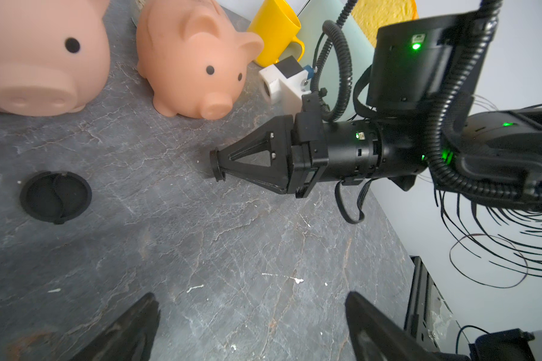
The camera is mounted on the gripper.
The left-right offset of the peach piggy bank near (195, 55) with respect to the end effector is 0.047 m left.
In its own frame, the gripper should go toward the pale pink piggy bank near (37, 51) by 0.112 m left and 0.098 m up.
To line up on the peach piggy bank near (195, 55), the camera view shows the gripper should go up.
Counting only the direction the gripper points, the pale pink piggy bank near (37, 51) is ahead of the jaw tips by 0.061 m.
